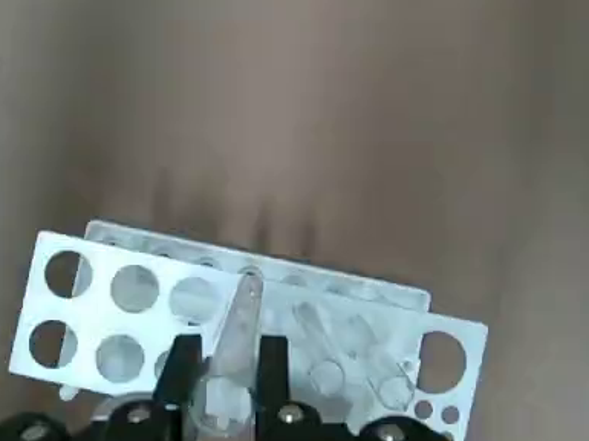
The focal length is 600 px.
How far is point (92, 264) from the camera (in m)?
0.282
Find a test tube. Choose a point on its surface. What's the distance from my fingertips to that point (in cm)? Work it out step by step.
Where the fingertips would meet: pixel (233, 368), depth ≈ 15.6 cm
Test tube: pixel (328, 377), depth ≈ 28.8 cm
Ahead = object depth − fingertip depth = 28.8 − 15.6 = 13.2 cm
Right of the fingertips ≈ 3.9 cm
Down from the fingertips ≈ 4.8 cm
Total distance = √(ahead² + right² + down²) = √(13.2² + 3.9² + 4.8²) = 14.6 cm
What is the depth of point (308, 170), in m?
0.384
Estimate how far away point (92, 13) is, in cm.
38.1
